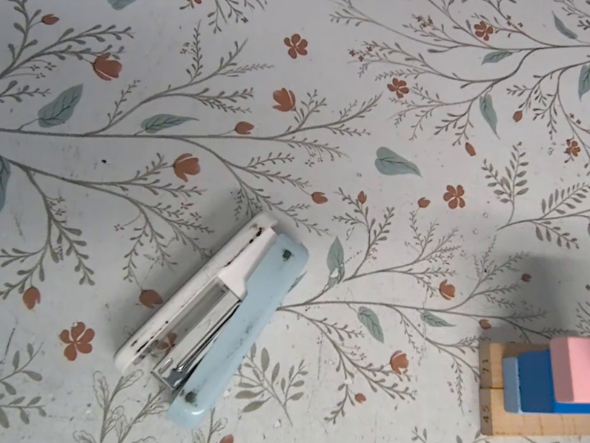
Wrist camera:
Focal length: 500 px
From the lens, the pale blue stapler @ (190, 346) is about 0.245 m away.
Between the pale blue stapler @ (190, 346) and the pink block @ (571, 349), the distance is 0.185 m.
Width-wise, the pale blue stapler @ (190, 346) comes in at 0.044 m.
